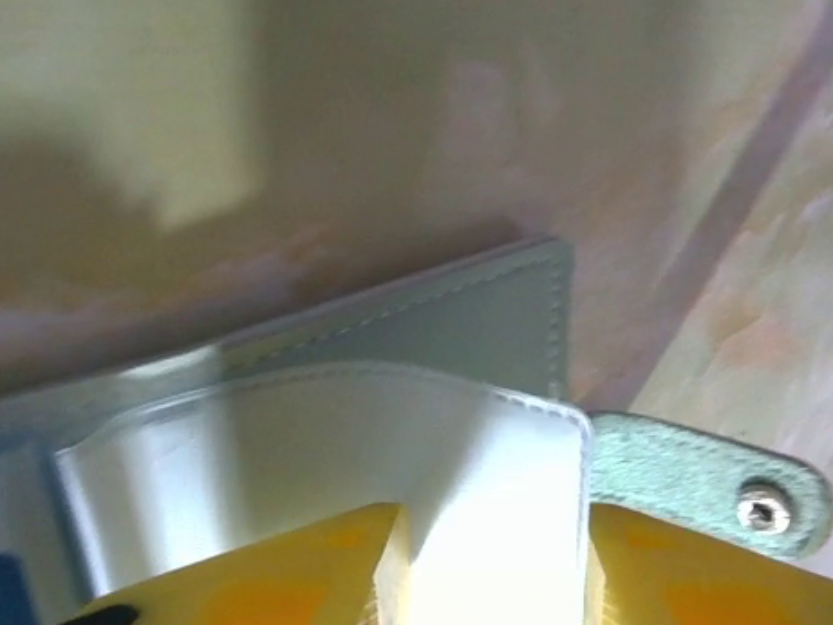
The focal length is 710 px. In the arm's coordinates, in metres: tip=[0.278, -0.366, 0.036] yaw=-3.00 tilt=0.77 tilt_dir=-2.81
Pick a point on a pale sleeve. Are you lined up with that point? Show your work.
Pale sleeve: at (320, 436)
Going straight down, the gripper lands at: (438, 456)
Gap right in the picture ≈ -0.017 m
Gap up in the picture ≈ 0.009 m
Picture right, in the arm's axes = (cos(yaw), sin(yaw)) = (cos(-3.00), sin(-3.00)) = (-0.990, -0.141)
Picture up, in the arm's axes = (-sin(yaw), cos(yaw)) = (0.141, -0.990)
Move = gap right * picture right + gap up * picture up = -0.017 * (-0.990, -0.141) + 0.009 * (0.141, -0.990) = (0.018, -0.007) m
Goal = tip + move = (0.278, -0.366) + (0.018, -0.007) = (0.296, -0.373) m
Length of the move = sqrt(0.018^2 + (-0.007)^2) = 0.019 m
Lined up (within 0.02 m)? 0.019 < 0.02, so yes
